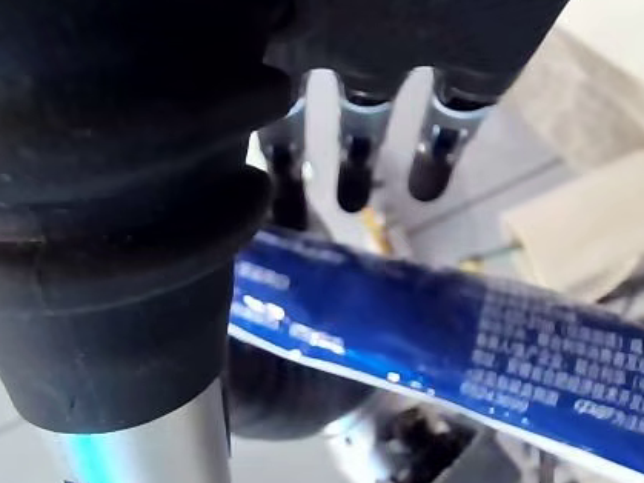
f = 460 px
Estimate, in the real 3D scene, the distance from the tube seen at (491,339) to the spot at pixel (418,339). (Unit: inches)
0.6 inches.
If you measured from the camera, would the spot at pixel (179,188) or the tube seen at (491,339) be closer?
The spot at pixel (179,188).
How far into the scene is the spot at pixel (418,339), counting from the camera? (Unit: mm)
102 millimetres.
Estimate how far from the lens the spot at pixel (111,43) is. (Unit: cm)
4.5 centimetres.
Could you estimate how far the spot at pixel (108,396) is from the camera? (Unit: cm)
6.6 centimetres.
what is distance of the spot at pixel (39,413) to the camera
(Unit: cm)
6.6 centimetres.
